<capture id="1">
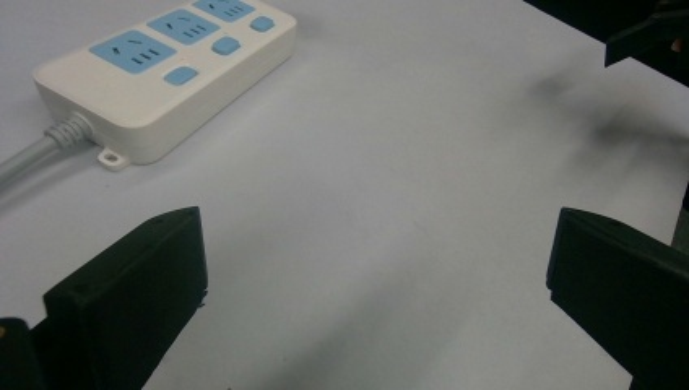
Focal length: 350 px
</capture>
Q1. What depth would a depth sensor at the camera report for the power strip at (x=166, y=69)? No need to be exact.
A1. I'd say 20 cm.

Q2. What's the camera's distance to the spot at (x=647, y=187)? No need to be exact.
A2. Close to 30 cm.

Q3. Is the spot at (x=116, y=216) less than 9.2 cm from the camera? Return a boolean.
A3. False

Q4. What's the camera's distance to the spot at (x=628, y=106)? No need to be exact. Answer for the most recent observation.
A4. Estimated at 38 cm.

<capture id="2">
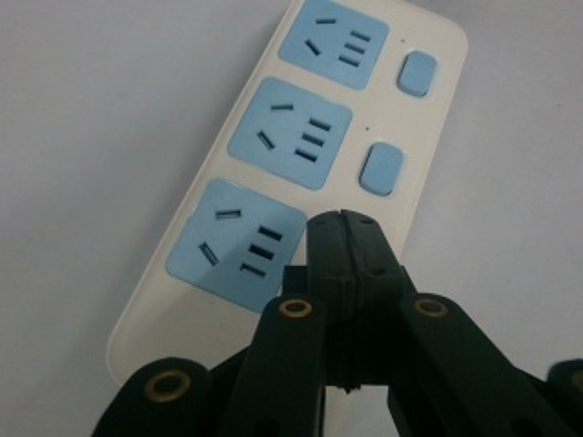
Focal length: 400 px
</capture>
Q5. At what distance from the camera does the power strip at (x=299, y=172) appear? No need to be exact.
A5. Depth: 13 cm.

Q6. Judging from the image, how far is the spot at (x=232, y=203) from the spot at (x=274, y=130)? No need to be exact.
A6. I get 3 cm.

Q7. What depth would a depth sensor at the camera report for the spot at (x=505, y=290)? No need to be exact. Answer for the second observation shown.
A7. 15 cm or so.

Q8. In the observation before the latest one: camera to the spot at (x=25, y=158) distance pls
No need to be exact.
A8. Maybe 16 cm.

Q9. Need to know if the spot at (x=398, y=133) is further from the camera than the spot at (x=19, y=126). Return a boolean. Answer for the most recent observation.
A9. False

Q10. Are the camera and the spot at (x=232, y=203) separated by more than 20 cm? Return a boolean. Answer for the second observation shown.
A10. False

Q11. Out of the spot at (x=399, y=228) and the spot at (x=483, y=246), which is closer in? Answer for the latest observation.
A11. I'd say the spot at (x=399, y=228).

